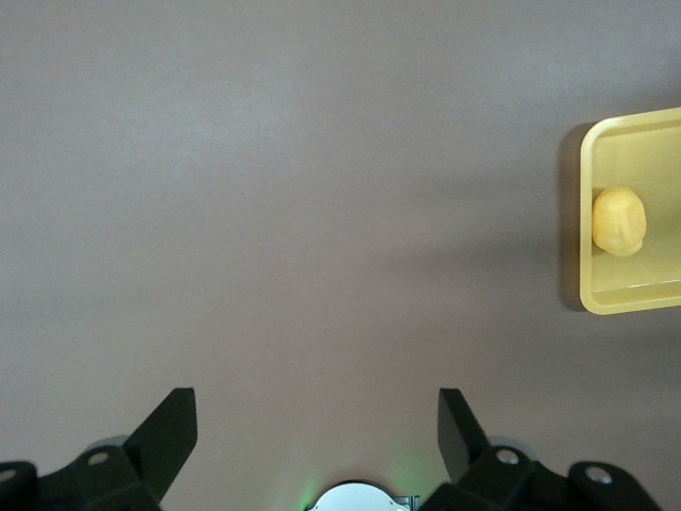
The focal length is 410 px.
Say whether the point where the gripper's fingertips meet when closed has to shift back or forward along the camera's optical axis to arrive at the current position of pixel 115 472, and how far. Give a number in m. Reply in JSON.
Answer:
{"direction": "back", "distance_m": 0.064}

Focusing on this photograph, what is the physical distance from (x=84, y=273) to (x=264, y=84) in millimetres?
370

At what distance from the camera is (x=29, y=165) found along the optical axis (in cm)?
55.1

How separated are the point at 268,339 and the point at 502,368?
349mm

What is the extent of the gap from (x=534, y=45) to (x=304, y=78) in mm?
283

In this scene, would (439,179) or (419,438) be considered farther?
(419,438)

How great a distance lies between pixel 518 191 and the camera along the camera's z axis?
0.549 metres

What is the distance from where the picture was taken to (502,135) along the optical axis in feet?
1.739

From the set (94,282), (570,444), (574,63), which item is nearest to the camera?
(574,63)

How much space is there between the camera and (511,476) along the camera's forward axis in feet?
0.320

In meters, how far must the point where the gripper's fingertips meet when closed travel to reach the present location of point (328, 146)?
0.426

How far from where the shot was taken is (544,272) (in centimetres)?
57.4

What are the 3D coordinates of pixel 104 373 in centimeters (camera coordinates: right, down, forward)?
(-36.8, 17.4, 63.0)

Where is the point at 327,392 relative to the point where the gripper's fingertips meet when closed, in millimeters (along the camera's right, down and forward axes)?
(-15, 139, 462)

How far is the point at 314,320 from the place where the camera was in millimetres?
598

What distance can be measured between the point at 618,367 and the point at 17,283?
88.9 centimetres

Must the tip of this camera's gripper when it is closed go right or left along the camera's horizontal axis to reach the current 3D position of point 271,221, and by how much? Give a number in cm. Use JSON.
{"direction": "left", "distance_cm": 8.8}

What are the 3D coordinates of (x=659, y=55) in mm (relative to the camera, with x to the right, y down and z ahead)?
(381, -247, 496)

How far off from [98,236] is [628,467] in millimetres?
873

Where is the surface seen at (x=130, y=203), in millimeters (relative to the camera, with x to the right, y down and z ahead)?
(-292, -77, 560)

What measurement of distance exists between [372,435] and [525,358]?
0.853ft

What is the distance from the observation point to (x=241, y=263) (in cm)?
57.8

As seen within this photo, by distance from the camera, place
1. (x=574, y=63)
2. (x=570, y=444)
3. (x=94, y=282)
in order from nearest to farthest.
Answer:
(x=574, y=63)
(x=94, y=282)
(x=570, y=444)

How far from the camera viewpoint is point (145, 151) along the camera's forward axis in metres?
0.541

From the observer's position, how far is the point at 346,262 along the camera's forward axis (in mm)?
574

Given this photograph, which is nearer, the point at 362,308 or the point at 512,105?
the point at 512,105

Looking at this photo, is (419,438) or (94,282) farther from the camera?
(419,438)
